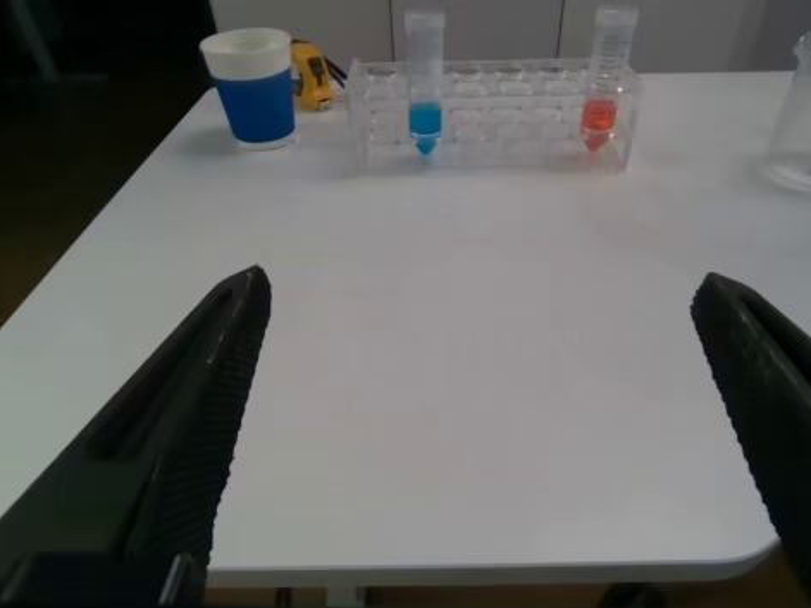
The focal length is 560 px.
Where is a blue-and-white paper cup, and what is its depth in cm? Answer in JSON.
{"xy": [245, 52], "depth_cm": 50.7}
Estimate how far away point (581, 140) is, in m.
0.475
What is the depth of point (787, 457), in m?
0.084
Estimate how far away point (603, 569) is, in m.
0.224
